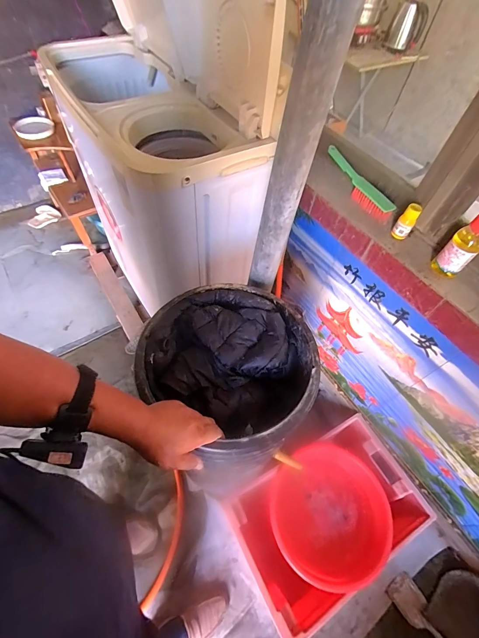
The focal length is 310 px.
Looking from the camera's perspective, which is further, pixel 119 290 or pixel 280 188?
pixel 119 290

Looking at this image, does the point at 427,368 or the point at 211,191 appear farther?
the point at 427,368

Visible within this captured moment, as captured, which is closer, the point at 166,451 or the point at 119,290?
the point at 166,451

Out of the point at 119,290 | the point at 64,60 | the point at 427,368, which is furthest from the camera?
the point at 119,290

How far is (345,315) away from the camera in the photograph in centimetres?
97.3

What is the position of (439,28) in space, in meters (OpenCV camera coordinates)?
(0.961, -1.397, 1.490)

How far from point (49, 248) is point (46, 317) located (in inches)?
20.59

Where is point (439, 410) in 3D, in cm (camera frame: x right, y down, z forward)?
(52.5, 24.2, 81.7)

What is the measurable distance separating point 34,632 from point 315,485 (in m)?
0.989

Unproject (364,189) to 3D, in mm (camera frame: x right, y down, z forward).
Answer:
(302, -313, 749)

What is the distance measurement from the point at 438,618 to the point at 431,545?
0.194m

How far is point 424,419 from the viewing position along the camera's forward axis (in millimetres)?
873

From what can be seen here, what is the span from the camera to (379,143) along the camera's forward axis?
1875 mm

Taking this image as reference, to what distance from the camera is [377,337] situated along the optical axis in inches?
35.67

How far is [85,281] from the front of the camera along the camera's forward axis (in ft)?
5.191

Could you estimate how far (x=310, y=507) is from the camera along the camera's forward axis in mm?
1034

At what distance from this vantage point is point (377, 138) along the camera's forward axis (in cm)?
186.9

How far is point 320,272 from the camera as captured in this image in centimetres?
100.0

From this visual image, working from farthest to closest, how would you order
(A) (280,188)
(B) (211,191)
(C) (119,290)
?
(C) (119,290)
(B) (211,191)
(A) (280,188)

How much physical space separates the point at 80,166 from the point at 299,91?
150.1cm

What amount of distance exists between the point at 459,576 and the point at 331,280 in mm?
1012

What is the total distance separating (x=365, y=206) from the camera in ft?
2.427

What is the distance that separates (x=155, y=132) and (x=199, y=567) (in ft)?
4.303
